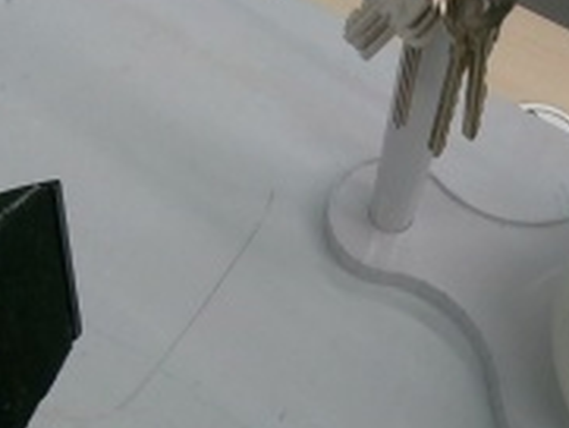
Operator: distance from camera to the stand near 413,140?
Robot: 23.9 cm
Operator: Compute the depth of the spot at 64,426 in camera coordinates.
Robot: 28.5 cm
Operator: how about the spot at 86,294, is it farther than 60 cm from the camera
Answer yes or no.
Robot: No
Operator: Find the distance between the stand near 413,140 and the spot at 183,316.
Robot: 13.1 cm
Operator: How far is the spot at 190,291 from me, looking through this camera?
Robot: 30.8 cm
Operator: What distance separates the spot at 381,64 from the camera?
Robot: 35.9 cm
